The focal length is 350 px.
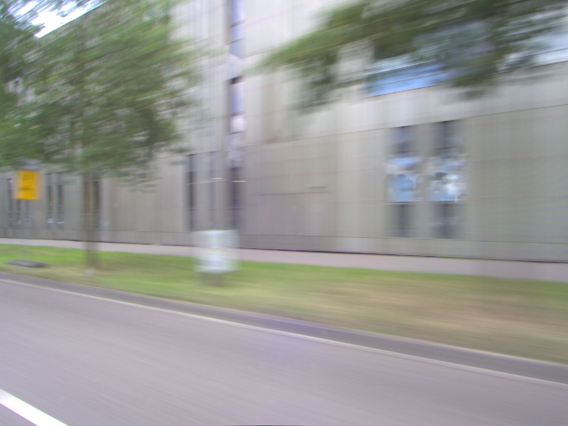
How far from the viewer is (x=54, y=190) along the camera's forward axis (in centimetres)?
2288

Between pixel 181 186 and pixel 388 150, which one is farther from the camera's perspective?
pixel 181 186

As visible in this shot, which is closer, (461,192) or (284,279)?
(284,279)

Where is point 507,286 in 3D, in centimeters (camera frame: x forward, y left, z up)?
(490, -302, -96)

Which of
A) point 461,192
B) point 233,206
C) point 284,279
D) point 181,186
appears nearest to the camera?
point 284,279

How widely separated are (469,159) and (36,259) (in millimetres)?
14883

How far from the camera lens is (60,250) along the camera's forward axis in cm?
1529

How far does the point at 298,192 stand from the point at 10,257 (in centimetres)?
1139

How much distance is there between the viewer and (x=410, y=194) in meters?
12.3

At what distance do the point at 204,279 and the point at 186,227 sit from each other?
10.4m

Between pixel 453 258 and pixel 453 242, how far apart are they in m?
0.51

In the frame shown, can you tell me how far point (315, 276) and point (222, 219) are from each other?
320 inches

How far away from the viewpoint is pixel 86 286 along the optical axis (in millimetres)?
7341

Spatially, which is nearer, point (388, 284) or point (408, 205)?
point (388, 284)

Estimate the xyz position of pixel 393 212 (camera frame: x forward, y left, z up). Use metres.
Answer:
(12.34, -3.79, 0.02)

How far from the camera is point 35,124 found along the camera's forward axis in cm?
861

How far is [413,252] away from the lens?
39.3 feet

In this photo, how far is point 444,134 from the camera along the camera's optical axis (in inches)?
457

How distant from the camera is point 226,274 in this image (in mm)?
8882

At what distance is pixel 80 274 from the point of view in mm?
8500

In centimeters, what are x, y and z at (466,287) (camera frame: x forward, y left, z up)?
(738, -374, -147)

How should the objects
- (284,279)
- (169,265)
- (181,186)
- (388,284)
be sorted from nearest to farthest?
(388,284) < (284,279) < (169,265) < (181,186)

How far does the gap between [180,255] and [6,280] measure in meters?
5.14
